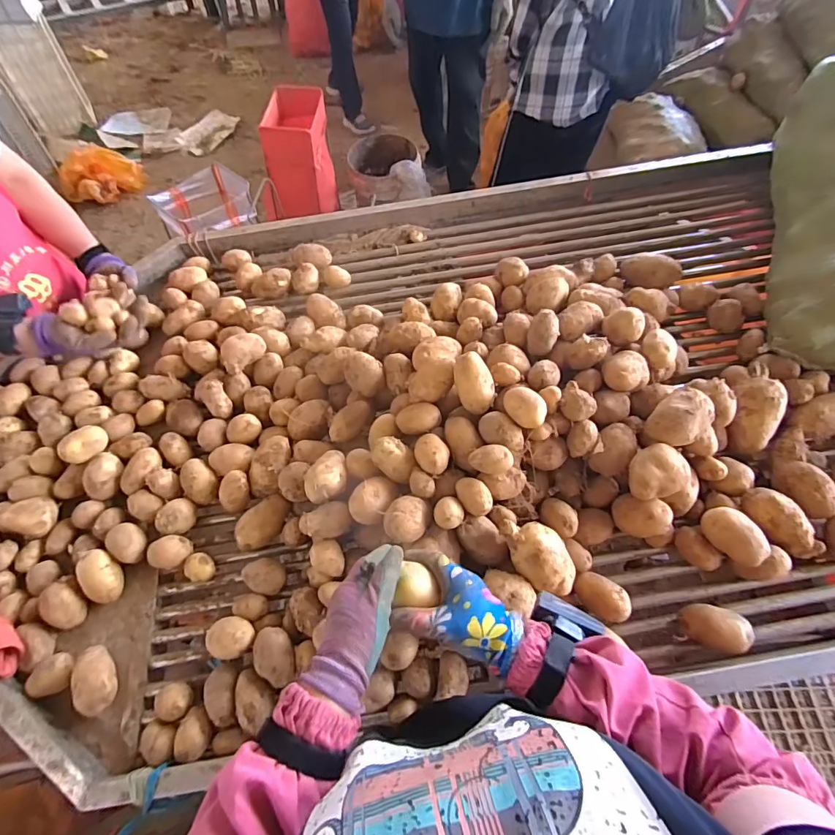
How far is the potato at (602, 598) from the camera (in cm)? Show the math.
Opposite edges: (575, 581), (630, 615)
Physical size ≈ 9.0 cm
Apparent size = √((630 - 575)² + (615 - 581)²) = 65 px
Focal length ≈ 460 px
Depth = focal length · physical size / apparent size = 460 · 9.0 / 65 = 63.7 cm
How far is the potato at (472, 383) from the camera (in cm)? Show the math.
Opposite edges: (463, 353), (484, 413)
Physical size ≈ 9.7 cm
Apparent size = √((484 - 463)² + (413 - 353)²) = 64 px
Depth = focal length · physical size / apparent size = 460 · 9.7 / 64 = 69.7 cm
